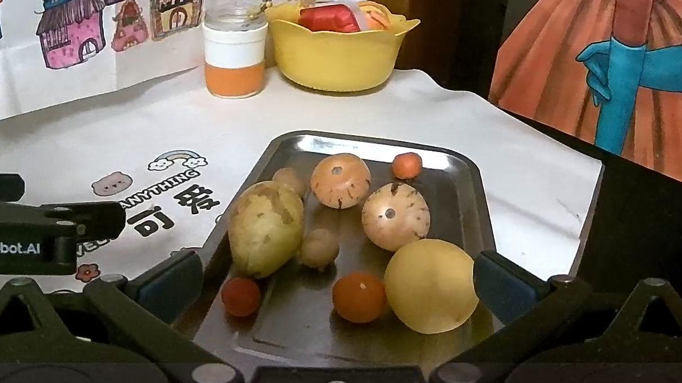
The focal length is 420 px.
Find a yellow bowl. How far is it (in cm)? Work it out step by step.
Location: (319, 60)
Edges: (273, 48), (400, 46)
Span in pixels = √((400 - 273)² + (48 - 46)²) = 127 px
Real span ≈ 17.0 cm
Distance from the camera = focal length × real span / span in pixels = 420 × 17.0 / 127 = 56.2 cm
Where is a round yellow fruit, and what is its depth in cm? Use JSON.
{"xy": [428, 278], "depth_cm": 22.8}
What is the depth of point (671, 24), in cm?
55.8
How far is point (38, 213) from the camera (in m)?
0.135
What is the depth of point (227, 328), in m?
0.236
